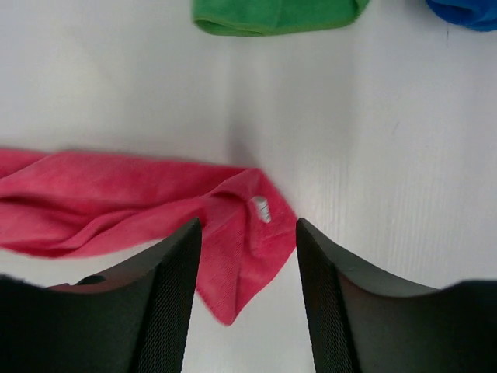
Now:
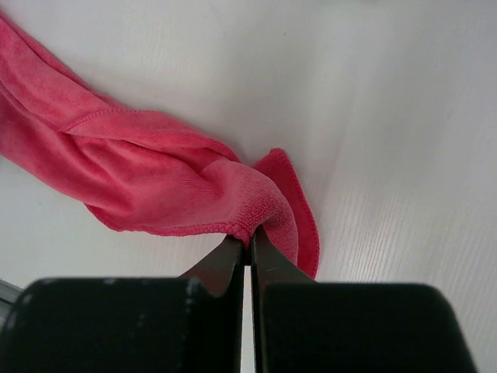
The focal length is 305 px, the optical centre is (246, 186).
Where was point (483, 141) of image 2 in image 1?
[386, 156]
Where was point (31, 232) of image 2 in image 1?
out of view
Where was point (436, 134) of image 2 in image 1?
[346, 158]
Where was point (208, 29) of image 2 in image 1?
[104, 96]
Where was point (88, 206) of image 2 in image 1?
hidden
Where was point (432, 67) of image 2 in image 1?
[329, 98]
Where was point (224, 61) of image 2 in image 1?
[130, 126]
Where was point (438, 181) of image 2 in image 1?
[357, 199]
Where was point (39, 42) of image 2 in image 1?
out of view
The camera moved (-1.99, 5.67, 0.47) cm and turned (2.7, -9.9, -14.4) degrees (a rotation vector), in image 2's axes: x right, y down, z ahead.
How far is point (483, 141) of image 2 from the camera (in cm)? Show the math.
In image 1: (386, 156)
Lens distortion: too large to triangulate
Estimated depth ≈ 23.1 cm
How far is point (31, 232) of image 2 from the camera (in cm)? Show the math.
In image 1: out of view, so can't triangulate
Estimated depth ≈ 33.6 cm
